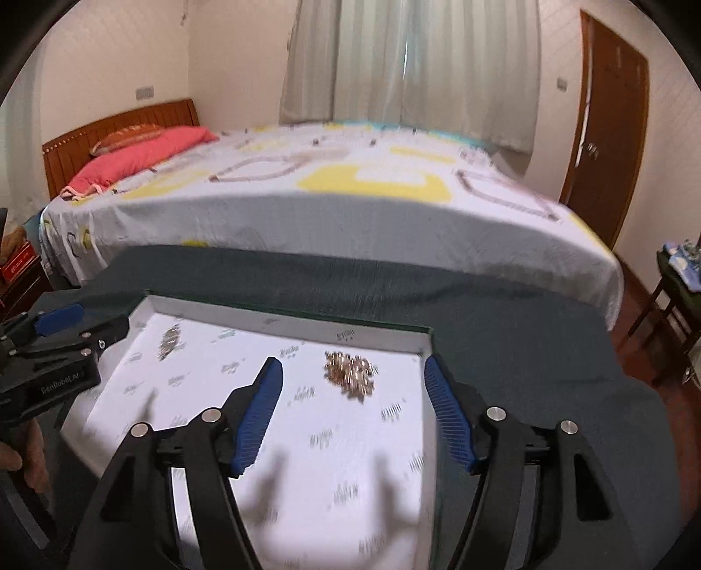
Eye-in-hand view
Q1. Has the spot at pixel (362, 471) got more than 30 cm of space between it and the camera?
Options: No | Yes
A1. No

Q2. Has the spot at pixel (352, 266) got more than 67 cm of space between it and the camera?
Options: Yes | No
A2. No

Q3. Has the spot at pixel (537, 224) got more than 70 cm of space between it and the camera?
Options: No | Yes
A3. No

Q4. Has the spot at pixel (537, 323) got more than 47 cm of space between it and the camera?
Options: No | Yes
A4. No

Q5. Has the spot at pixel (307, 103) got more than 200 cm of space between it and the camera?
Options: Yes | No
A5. No

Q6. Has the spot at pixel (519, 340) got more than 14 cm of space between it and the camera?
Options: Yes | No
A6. Yes

